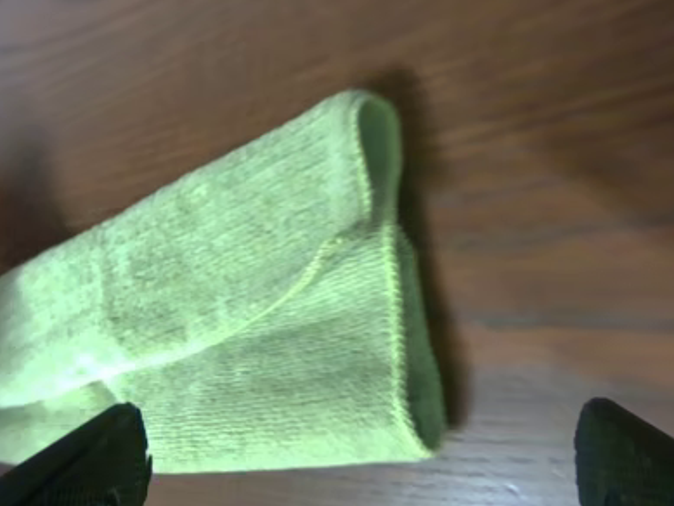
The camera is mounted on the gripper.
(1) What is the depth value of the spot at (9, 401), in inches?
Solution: Estimated at 12.3 inches.
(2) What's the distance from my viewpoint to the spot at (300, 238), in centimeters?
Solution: Around 20.1 centimeters.
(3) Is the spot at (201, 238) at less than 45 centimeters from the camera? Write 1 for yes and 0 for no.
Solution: 1
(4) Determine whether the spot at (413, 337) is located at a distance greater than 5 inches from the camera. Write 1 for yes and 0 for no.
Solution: 1
